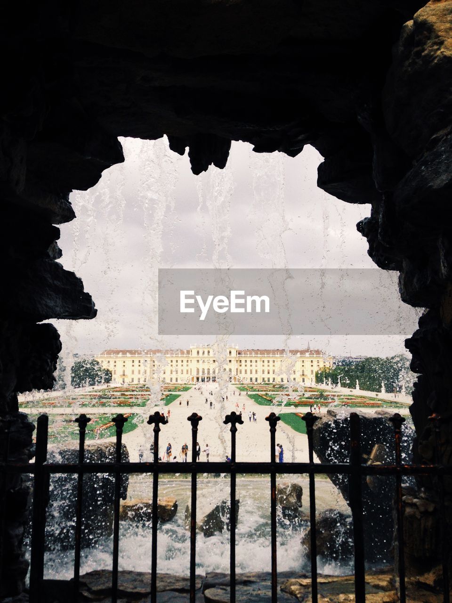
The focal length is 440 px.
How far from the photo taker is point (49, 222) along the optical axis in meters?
4.06

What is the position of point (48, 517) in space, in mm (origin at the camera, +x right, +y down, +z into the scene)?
(-3645, 4429, 9000)

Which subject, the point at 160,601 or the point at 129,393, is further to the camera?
the point at 129,393

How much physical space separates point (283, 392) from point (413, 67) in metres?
44.7

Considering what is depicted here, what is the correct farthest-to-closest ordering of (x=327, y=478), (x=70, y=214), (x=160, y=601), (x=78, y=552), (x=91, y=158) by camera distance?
(x=327, y=478), (x=70, y=214), (x=91, y=158), (x=160, y=601), (x=78, y=552)

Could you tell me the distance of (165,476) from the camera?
13836mm

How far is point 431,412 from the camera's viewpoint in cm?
379

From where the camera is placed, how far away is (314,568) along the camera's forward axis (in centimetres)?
216

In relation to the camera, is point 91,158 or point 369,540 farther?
point 369,540

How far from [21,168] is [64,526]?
26.0 ft

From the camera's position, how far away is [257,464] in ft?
7.22

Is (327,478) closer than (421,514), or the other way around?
(421,514)

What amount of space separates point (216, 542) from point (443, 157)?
325 inches

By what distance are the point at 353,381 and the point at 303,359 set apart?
10.6 m

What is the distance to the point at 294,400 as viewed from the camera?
30672 mm

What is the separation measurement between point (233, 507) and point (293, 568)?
619 cm

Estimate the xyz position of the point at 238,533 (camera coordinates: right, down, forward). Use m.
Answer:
(0.26, 4.67, 8.83)

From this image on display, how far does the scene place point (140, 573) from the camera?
13.0 feet

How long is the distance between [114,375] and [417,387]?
186 ft

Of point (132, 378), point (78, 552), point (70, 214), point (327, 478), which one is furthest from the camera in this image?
point (132, 378)

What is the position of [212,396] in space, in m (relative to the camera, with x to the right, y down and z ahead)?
(-1.27, 9.01, 41.34)

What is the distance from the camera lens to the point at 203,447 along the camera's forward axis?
54.5ft

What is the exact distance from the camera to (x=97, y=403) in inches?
1177
